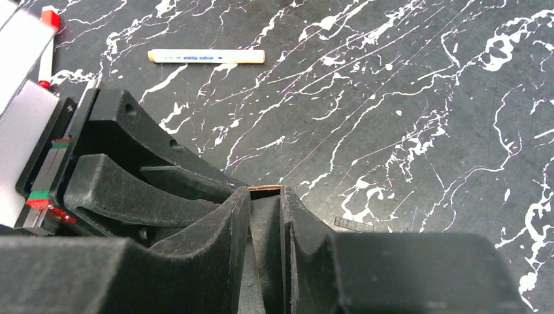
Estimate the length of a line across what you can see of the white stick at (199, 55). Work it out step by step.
Real size: about 12.3 cm
Endpoints: (148, 55), (264, 56)
Size in the image = sqrt((264 - 148)^2 + (56 - 55)^2) = 116 px
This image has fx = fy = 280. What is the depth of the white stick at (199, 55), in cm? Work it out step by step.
Distance from the camera = focal length * real size / size in the image = 280 * 12.3 / 116 = 29.7 cm
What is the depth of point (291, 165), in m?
0.243
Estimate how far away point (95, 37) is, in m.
0.323
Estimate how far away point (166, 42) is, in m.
0.307
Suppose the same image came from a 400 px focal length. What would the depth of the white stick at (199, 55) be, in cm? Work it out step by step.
Distance from the camera = focal length * real size / size in the image = 400 * 12.3 / 116 = 42.4 cm
